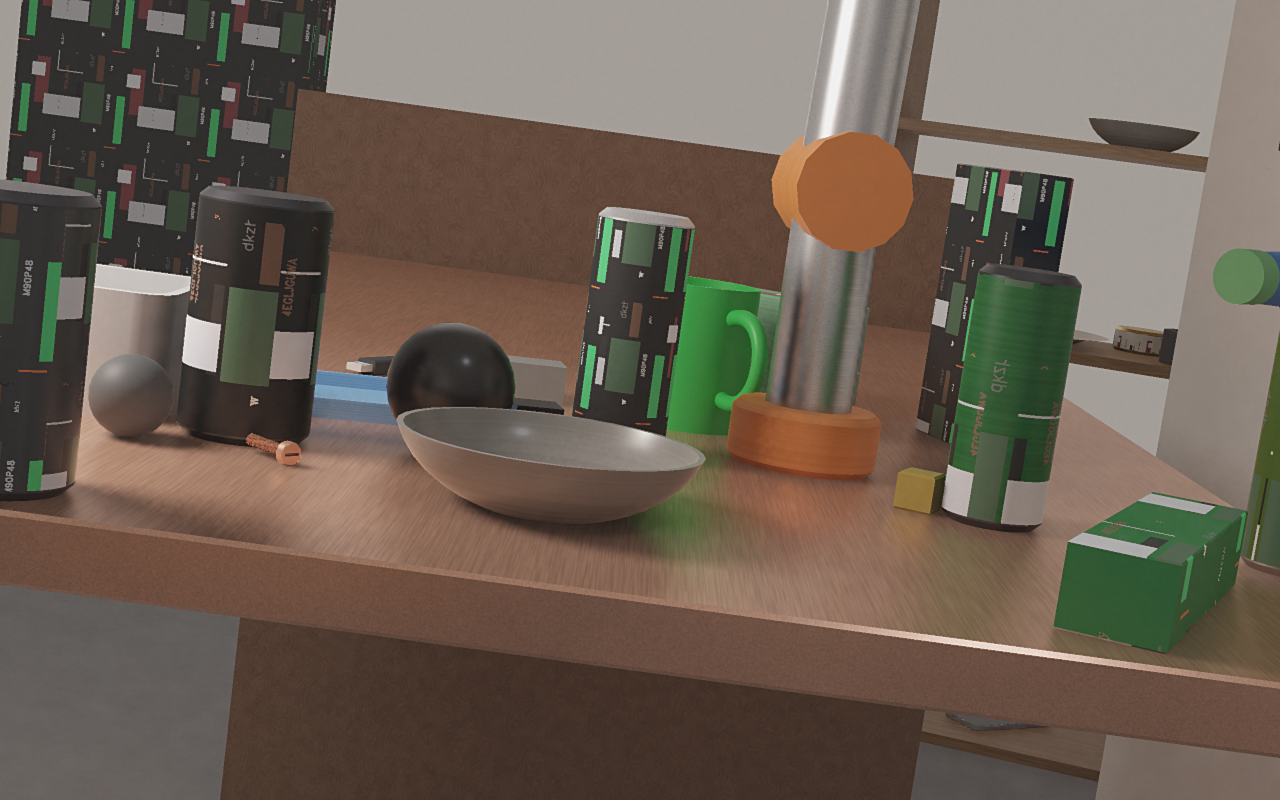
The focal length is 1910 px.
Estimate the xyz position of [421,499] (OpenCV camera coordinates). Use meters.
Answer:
(-0.099, 0.045, 0.863)

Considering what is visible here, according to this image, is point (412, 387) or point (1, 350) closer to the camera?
point (1, 350)

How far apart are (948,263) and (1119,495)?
222mm

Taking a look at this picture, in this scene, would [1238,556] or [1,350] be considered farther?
[1238,556]

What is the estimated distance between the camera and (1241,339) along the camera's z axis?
6.298 ft

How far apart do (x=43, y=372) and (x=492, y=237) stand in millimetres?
1387

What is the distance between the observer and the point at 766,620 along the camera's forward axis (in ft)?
2.423

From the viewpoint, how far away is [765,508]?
0.955 metres

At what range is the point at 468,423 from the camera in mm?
927

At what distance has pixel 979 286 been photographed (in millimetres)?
981

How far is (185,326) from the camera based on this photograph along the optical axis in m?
0.985

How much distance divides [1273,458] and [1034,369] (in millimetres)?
128

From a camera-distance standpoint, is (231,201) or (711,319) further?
(711,319)

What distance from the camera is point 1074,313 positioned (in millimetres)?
973

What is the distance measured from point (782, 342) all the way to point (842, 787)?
1234 millimetres

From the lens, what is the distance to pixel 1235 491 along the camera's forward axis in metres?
1.874

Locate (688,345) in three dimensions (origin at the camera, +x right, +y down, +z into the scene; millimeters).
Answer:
(29, -33, 1158)
